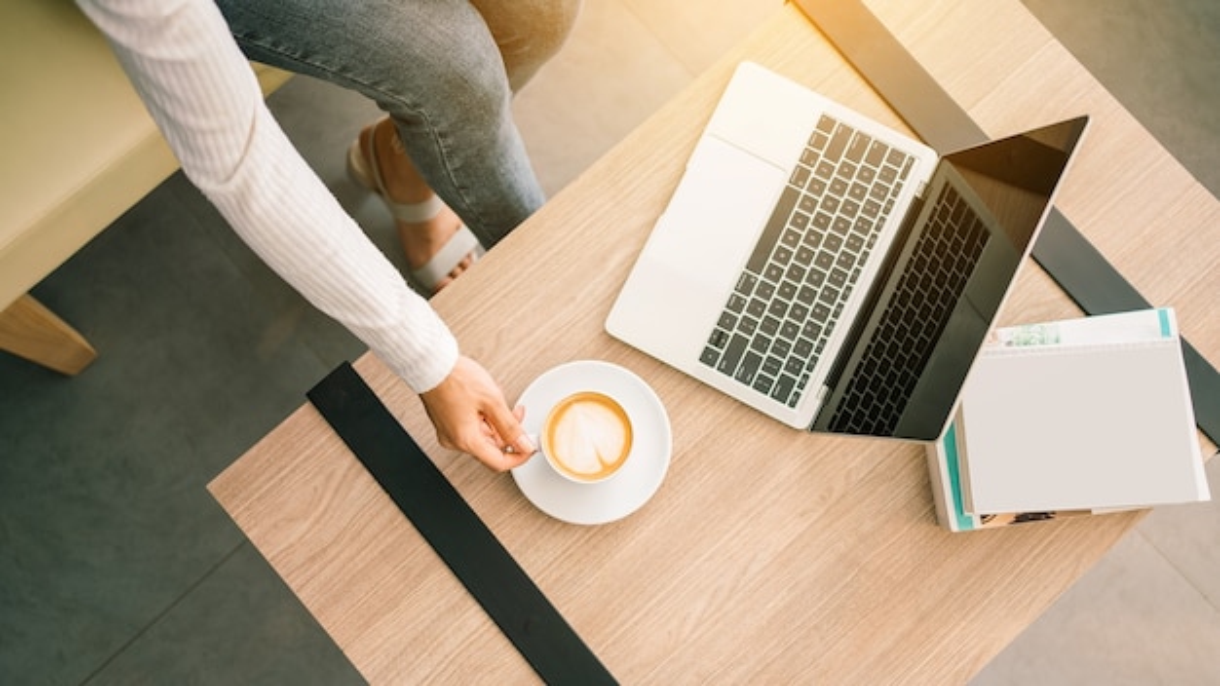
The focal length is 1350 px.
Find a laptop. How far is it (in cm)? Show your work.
Pixel: (837, 258)
Edges: (614, 304), (1043, 219)
Apparent size = √((1043 - 614)² + (304 - 219)²) = 437 px
Actual size ≈ 42.0 cm
Distance = focal length · actual size / apparent size = 1350 · 42.0 / 437 = 129.7 cm
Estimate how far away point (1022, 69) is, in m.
1.362
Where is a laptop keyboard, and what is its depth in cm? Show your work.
Pixel: (805, 260)
Edges: (747, 384), (868, 139)
Apparent size = √((868 - 747)² + (384 - 139)²) = 273 px
Actual size ≈ 26.4 cm
Distance = focal length · actual size / apparent size = 1350 · 26.4 / 273 = 130.5 cm
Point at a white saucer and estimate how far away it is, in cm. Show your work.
Pixel: (628, 476)
Edges: (589, 523), (605, 363)
Apparent size = √((605 - 589)² + (523 - 363)²) = 161 px
Actual size ≈ 15.2 cm
Distance = focal length · actual size / apparent size = 1350 · 15.2 / 161 = 127.5 cm
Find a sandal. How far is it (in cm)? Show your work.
Pixel: (412, 215)
Edges: (351, 145), (457, 267)
Apparent size = √((457 - 351)² + (267 - 145)²) = 162 px
Actual size ≈ 23.4 cm
Distance = focal length · actual size / apparent size = 1350 · 23.4 / 162 = 195.0 cm
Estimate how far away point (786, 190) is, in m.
1.317
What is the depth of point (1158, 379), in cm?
124.8
